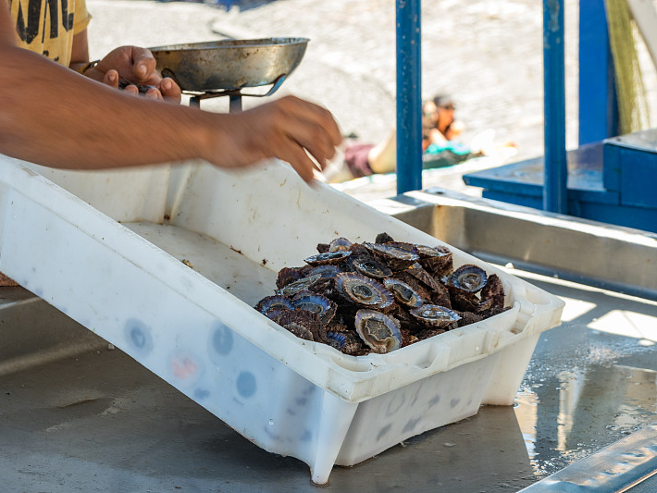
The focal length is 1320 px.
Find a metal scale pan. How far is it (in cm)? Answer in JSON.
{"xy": [229, 66], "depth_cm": 215.9}
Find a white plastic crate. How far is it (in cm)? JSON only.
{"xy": [219, 292], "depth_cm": 141.7}
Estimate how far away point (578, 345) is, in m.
1.832
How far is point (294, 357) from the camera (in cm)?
136.4
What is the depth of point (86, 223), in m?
1.527
